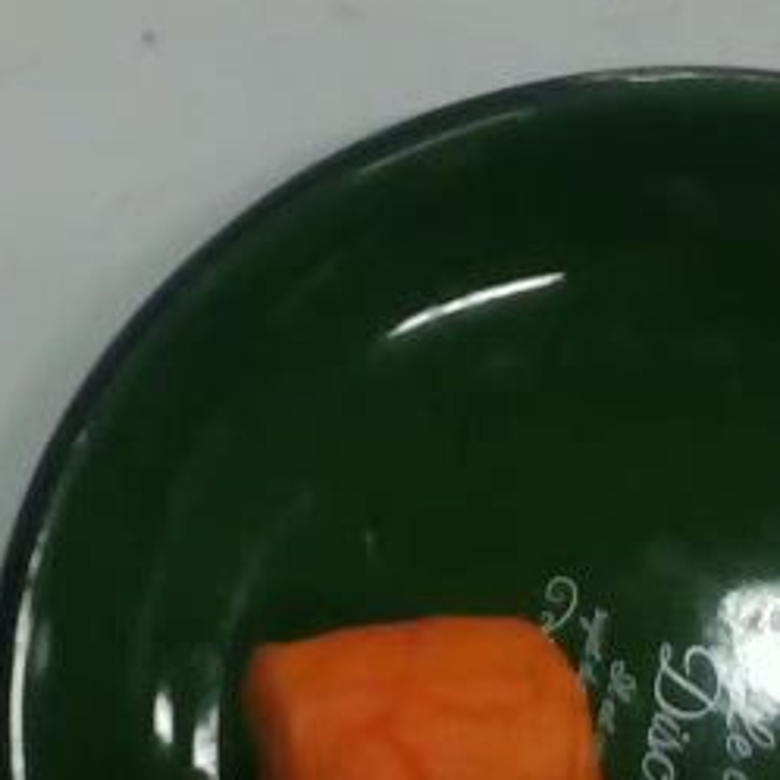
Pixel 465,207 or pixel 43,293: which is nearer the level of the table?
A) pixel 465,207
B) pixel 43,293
B
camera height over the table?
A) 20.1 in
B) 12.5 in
B
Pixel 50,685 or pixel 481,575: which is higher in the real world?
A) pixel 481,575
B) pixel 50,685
B
